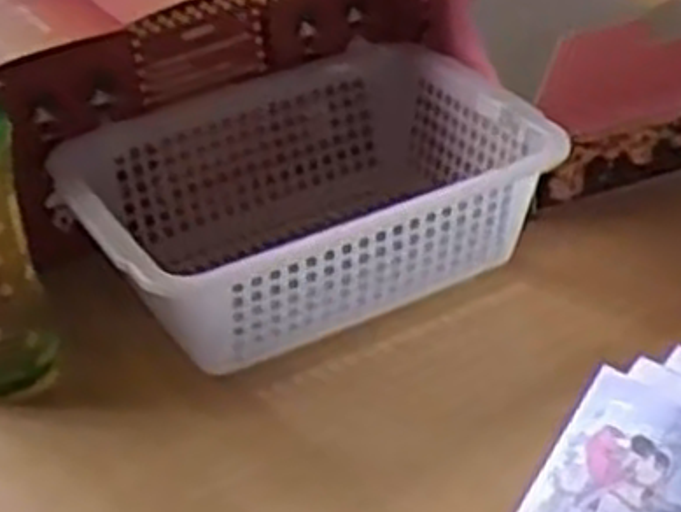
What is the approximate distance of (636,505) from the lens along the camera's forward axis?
22.24 inches

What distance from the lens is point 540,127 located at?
73.8 cm

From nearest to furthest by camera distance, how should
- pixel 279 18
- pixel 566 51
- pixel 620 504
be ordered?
pixel 620 504 < pixel 566 51 < pixel 279 18

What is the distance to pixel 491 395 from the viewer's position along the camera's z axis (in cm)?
67.2

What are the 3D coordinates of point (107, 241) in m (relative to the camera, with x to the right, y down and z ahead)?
(-0.119, -0.008, 0.660)

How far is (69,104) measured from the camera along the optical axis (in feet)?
2.45

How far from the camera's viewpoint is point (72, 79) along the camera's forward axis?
29.06 inches

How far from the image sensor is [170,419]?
67.9 centimetres

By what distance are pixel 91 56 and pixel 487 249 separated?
0.25m

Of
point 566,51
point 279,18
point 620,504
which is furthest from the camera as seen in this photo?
point 279,18

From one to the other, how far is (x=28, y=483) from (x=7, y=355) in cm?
7.2

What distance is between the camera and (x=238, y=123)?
2.641 ft

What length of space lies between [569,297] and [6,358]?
1.031 ft

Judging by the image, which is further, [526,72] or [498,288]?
[526,72]

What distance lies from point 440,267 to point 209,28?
0.20m

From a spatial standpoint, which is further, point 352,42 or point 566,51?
point 352,42

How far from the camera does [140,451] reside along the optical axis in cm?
65.8

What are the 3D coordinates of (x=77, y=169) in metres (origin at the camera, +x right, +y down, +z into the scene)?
(-0.154, -0.051, 0.754)

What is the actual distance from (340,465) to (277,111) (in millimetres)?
261

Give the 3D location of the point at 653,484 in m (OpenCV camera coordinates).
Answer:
(0.134, 0.097, 0.562)

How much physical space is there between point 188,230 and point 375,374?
0.17 metres

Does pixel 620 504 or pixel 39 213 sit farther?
pixel 39 213

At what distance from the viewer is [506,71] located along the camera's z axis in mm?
845
